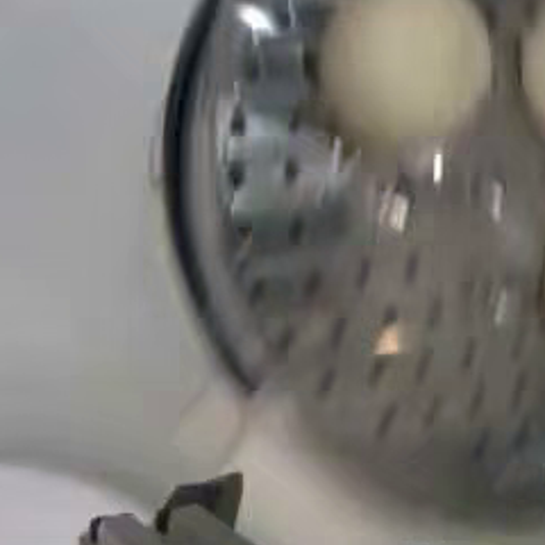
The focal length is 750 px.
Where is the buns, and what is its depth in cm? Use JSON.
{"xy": [407, 51], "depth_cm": 30.5}
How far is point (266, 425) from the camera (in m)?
0.27
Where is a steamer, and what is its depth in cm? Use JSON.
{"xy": [319, 291], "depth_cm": 33.2}
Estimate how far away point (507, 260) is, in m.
0.37
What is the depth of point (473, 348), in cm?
36.5
